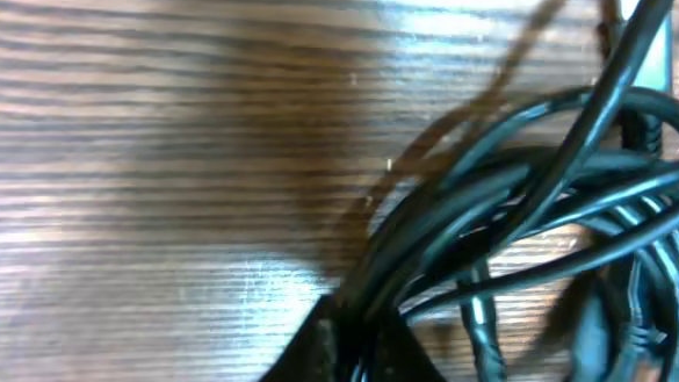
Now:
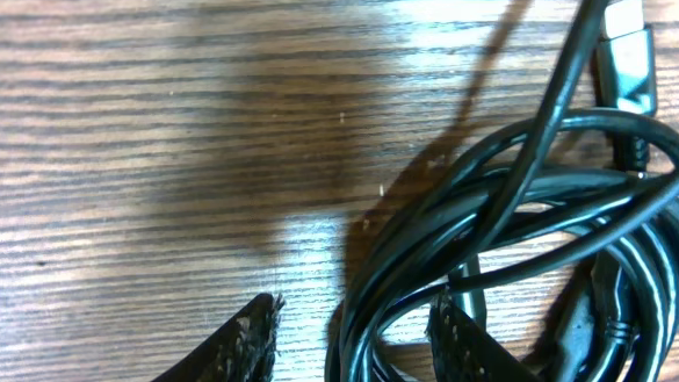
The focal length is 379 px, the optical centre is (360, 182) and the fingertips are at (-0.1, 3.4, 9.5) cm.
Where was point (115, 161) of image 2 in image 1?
[88, 107]
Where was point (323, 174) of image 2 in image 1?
[326, 142]
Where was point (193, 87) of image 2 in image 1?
[185, 28]
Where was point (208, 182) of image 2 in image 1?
[195, 141]
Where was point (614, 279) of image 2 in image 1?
[628, 278]
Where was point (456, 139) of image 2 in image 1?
[475, 115]
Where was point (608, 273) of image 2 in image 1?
[623, 271]
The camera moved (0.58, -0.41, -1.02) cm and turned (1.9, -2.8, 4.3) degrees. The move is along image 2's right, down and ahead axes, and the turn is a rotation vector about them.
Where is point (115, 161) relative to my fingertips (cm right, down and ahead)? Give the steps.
Match in image 1: (88, 107)
Lens distortion: small
With the camera's turn undone = (88, 107) rotated by (-1.9, 2.8, -4.3) degrees = (112, 141)
Shift in y = 141 - 161 = -20 px
Pixels from centre = 141 - 182 = -41 px
Depth = (focal length × move down - pixels from centre × move ahead) / shift = (379 × (-0.41) - (-41) × (-1.02)) / (-20) = (-155.39 - 41.82) / (-20) = -197.21 / (-20) = 9.9 cm
Right of the camera = (x - centre x) × depth / focal length = (115 - 360) × 9.9 / 379 = -6.4 cm
Down from the camera = (y - centre y) × depth / focal length = (161 - 182) × 9.9 / 379 = -0.5 cm
From the fingertips = (right, down, depth) - fingertips = (-6.4, -0.5, 9.9) - (-0.1, 3.4, 9.5) = (-6.3, -3.9, 0.4) cm
Between the fingers? no
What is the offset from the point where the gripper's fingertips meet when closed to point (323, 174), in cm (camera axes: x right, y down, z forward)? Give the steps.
Match in image 1: (326, 142)
Lens distortion: small
With the camera's turn undone = (326, 142) rotated by (-1.9, 2.8, -4.3) degrees = (342, 157)
Shift in x = 342 - 323 = 19 px
Pixels from centre = 342 - 360 = -18 px
Depth = (focal length × move right - pixels from centre × move ahead) / shift = (379 × 0.58 - (-18) × (-1.02)) / 19 = (219.82 - 18.36) / 19 = 201.46 / 19 = 10.6 cm
Right of the camera = (x - centre x) × depth / focal length = (323 - 360) × 10.6 / 379 = -1.0 cm
Down from the camera = (y - centre y) × depth / focal length = (174 - 182) × 10.6 / 379 = -0.2 cm
From the fingertips = (right, down, depth) - fingertips = (-1.0, -0.2, 10.6) - (-0.1, 3.4, 9.5) = (-0.9, -3.6, 1.1) cm
Between the fingers? no
